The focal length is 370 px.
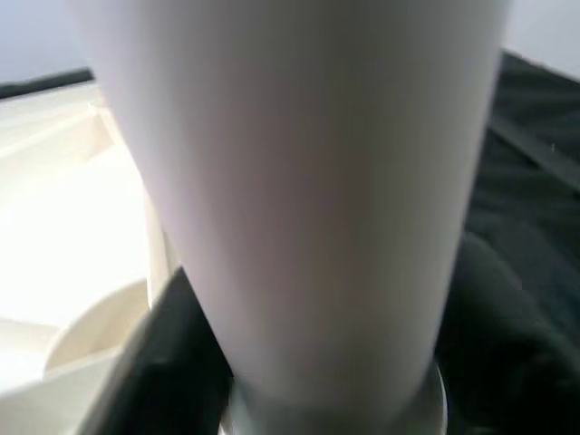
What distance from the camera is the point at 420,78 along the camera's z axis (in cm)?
4.1

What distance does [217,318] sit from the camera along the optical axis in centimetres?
5.7

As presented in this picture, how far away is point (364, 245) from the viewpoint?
2.00 inches

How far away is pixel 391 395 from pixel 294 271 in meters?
0.027

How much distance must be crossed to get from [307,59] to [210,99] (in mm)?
12

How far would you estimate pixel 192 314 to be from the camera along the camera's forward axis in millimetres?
62

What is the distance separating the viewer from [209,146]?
4.5 cm

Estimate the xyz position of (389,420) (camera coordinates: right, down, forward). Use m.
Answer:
(0.017, 0.035, 0.062)

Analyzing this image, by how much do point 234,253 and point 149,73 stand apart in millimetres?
26

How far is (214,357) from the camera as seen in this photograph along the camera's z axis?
6.1 cm

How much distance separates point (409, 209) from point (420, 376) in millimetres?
31

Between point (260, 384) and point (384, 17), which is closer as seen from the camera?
point (384, 17)

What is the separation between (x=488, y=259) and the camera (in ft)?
0.223

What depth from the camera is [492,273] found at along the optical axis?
0.212ft

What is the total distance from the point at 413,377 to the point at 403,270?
0.019 metres

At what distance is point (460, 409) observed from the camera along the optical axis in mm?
61

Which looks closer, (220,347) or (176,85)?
(176,85)

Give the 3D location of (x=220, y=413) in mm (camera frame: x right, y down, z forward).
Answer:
(-12, 35, 64)

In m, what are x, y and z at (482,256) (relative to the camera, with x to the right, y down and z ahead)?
(0.036, 0.008, 0.069)

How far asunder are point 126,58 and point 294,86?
0.020 m
